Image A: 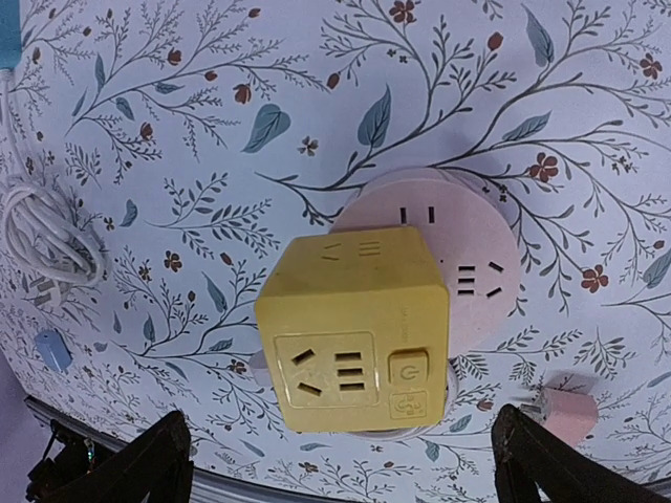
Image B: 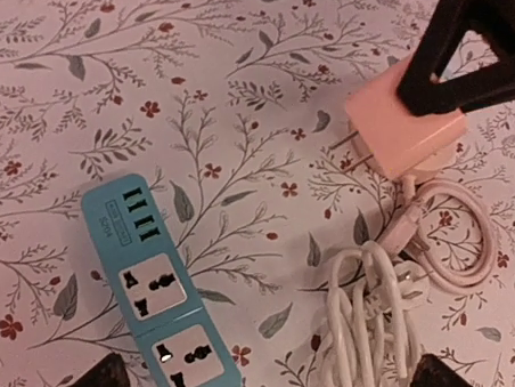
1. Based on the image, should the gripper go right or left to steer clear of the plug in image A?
Left.
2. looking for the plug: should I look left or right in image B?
Right.
